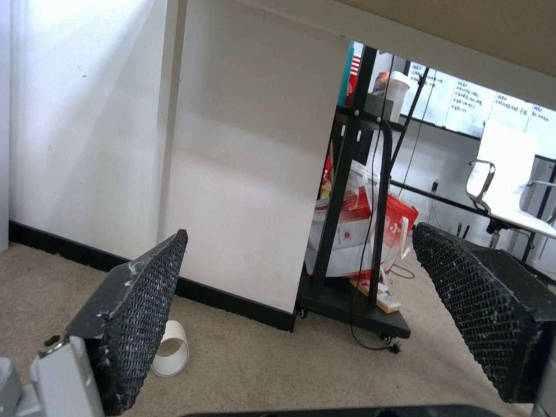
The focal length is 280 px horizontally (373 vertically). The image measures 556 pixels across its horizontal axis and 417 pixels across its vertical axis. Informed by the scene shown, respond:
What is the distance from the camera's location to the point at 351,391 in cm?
75.2

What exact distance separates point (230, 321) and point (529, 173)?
2.622 m

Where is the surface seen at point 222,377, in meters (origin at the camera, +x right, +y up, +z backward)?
(-0.130, -0.295, -0.667)

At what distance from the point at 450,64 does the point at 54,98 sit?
1010 millimetres

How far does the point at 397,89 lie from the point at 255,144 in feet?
1.742

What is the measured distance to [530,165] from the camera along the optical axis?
221.7 centimetres

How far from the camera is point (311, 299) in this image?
89.7 cm

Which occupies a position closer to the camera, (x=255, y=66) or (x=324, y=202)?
(x=255, y=66)

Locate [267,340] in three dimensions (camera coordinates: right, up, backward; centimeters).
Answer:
(-2.7, -27.7, -80.7)

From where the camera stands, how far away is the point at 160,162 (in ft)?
2.494

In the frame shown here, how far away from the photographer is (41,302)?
69.4 cm

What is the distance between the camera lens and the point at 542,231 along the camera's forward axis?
6.207ft

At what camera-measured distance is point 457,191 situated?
2.682 m

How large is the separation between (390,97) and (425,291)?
89.5 cm

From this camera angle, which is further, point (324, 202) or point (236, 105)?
point (324, 202)

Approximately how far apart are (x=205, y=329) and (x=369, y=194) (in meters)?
0.679

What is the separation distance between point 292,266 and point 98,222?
0.587 m

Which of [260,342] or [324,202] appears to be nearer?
[260,342]

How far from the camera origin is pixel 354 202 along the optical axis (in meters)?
1.020

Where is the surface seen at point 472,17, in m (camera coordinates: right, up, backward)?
(0.355, 0.267, -0.502)

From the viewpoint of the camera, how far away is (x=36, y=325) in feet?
2.112
